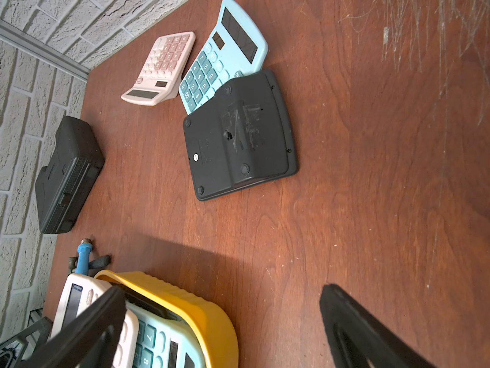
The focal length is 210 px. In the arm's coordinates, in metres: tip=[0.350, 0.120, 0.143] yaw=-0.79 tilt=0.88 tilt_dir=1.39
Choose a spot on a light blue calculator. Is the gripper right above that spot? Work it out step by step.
Light blue calculator: pixel (231, 56)
Spot straight below the gripper: (304, 262)
Error right in the image: about -0.068 m
Error up in the image: about 0.236 m
Image right, in the arm's axes = (cos(yaw), sin(yaw)) = (cos(-0.79), sin(-0.79)) = (0.704, -0.710)
Image up, in the arm's axes = (-sin(yaw), cos(yaw)) = (0.710, 0.704)
Move = error right * image right + error up * image up = -0.068 * (0.704, -0.710) + 0.236 * (0.710, 0.704) = (0.120, 0.214) m
Target = tip + move = (0.350, 0.120) + (0.120, 0.214) = (0.470, 0.334) m
Distance to move = sqrt(0.120^2 + 0.214^2) = 0.245 m
Lined up (within 0.02 m)? 0.245 >= 0.02, so no
